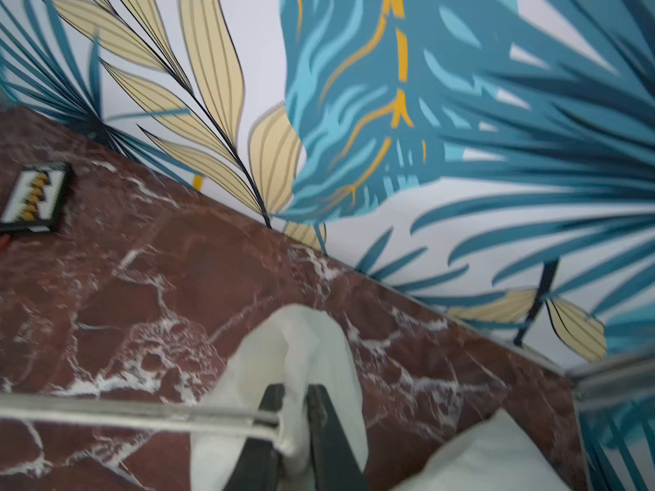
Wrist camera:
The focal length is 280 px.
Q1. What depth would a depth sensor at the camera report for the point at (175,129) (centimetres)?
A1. ~41.5 centimeters.

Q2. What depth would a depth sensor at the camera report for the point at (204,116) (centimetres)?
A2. ~38.5 centimeters.

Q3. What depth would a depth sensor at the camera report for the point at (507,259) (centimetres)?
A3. ~38.6 centimeters.

